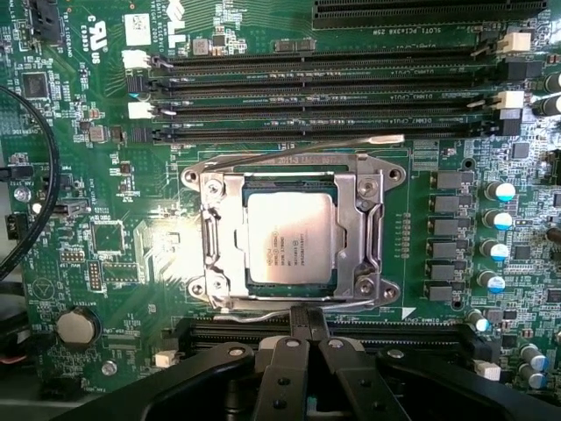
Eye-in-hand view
straight-line distance the thin metal lever at (298, 149) to the cpu at (289, 238) ... 4.0 cm.
depth difference (the green board at (114, 220) farther than the thin metal lever at (298, 149)) ... 2.6 cm.
distance camera to the coin battery at (76, 326) ... 17.7 cm.
line length the green board at (114, 220) to the coin battery at (76, 326) ... 6.0 cm.
the cpu at (289, 238) distance from viewpoint ... 15.6 cm.
point (479, 130) distance from viewpoint ... 13.9 cm.
point (450, 239) depth value ... 15.6 cm.
point (109, 26) distance from viewpoint ... 15.5 cm.
